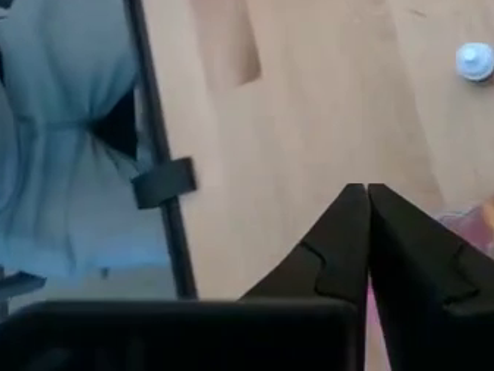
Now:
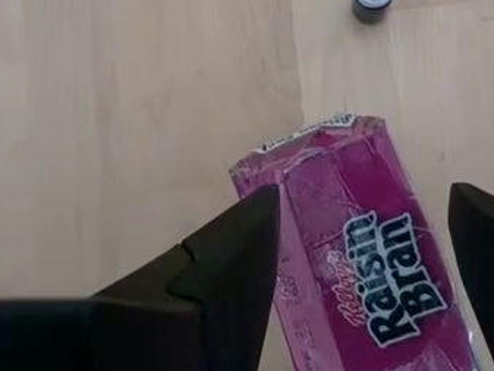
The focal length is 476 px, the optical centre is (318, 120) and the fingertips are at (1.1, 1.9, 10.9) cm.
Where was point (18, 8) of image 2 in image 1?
[211, 123]
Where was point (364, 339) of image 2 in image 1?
out of view
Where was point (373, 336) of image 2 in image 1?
out of view
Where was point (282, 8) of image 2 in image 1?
[403, 86]
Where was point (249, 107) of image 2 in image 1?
[388, 176]
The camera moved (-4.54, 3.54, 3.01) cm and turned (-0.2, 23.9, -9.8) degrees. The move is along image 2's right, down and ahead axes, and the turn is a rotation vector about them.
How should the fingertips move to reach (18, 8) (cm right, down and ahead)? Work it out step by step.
Match in image 1: (211, 123)
Lens distortion: small
With the camera's turn undone = (211, 123) rotated by (0.2, -23.9, 9.8) degrees = (-32, 80)
Parallax in y = 80 - 8 = 72 px
Pixels from centre = 80 - 120 = -40 px
Depth = (focal length * move down - pixels from centre * move ahead) / parallax = (476 * 3.54 - (-40) * 3.01) / 72 = (1685.04 - (-120.4)) / 72 = 1805.44 / 72 = 25.1 cm
Right of the camera ~ -16.0 cm
Down from the camera ~ -6.0 cm
Offset = (right, down, depth) - fingertips = (-16.0, -6.0, 25.1) - (1.1, 1.9, 10.9) = (-17.1, -7.9, 14.2) cm
Is that point where the fingertips would close? no
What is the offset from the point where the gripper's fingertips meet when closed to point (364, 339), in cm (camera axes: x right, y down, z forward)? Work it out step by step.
Match in image 1: out of view, so can't triangulate
Depth ~ 11.3 cm
Right of the camera = (x - centre x) * depth / focal length = (364 - 318) * 11.3 / 476 = 1.1 cm
Down from the camera = (y - centre y) * depth / focal length = (339 - 120) * 11.3 / 476 = 5.2 cm
Offset = (right, down, depth) - fingertips = (1.1, 5.2, 11.3) - (1.1, 1.9, 10.9) = (0.0, 3.3, 0.4) cm
Is that point where the fingertips would close? no
